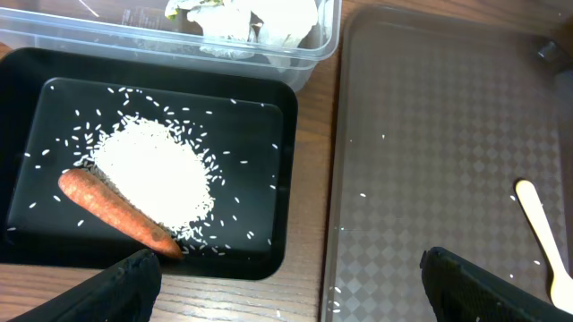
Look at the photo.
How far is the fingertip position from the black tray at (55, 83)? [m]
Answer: 0.33 metres
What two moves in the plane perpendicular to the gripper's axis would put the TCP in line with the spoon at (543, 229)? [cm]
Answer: 29 centimetres to the right, then 14 centimetres down
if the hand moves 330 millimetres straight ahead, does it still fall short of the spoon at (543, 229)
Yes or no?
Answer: no
